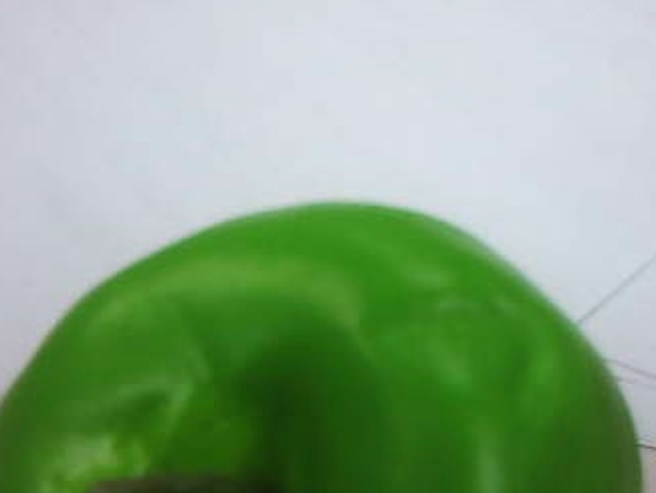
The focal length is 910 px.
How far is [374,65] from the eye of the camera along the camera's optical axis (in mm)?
268

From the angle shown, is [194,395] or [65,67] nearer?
[194,395]

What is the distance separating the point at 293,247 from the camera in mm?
102

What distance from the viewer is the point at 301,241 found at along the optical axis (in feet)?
0.34

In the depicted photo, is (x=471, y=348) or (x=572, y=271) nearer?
(x=471, y=348)

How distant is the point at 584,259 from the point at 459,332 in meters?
0.13

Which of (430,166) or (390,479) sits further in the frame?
(430,166)

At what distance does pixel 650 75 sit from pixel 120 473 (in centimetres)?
22.2

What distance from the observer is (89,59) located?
270 millimetres

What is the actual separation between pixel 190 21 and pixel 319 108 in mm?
59

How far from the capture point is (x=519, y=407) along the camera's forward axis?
0.288 feet

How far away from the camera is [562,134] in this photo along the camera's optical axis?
246mm

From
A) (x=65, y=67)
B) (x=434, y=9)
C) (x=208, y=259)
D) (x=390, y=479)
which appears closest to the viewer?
(x=390, y=479)

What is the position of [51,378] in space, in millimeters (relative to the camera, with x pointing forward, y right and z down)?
(96, -28, 13)

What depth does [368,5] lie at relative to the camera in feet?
0.95

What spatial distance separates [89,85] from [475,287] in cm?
18.9

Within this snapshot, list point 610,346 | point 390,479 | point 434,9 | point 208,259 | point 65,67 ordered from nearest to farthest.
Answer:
1. point 390,479
2. point 208,259
3. point 610,346
4. point 65,67
5. point 434,9

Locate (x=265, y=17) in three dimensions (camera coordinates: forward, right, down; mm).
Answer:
(285, -20, -72)

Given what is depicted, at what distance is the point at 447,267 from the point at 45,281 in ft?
0.44

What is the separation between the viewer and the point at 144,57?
0.888 ft

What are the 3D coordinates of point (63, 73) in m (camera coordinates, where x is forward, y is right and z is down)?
(0.265, -0.075, -0.049)

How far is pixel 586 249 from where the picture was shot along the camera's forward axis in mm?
218

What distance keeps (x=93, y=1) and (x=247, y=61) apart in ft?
0.20
